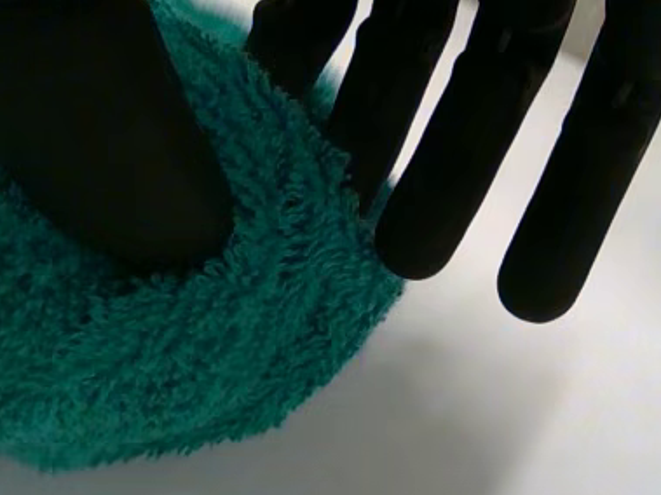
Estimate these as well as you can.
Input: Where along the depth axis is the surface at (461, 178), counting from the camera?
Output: The surface at (461, 178) is at a depth of 13.0 centimeters.
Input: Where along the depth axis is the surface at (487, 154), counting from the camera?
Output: The surface at (487, 154) is at a depth of 13.1 centimeters.
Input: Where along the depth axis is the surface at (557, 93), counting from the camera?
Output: The surface at (557, 93) is at a depth of 51.5 centimeters.
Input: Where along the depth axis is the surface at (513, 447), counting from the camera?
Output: The surface at (513, 447) is at a depth of 21.1 centimeters.
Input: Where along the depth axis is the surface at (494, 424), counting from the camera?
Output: The surface at (494, 424) is at a depth of 21.6 centimeters.
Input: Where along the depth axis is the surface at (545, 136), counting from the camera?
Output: The surface at (545, 136) is at a depth of 42.7 centimeters.
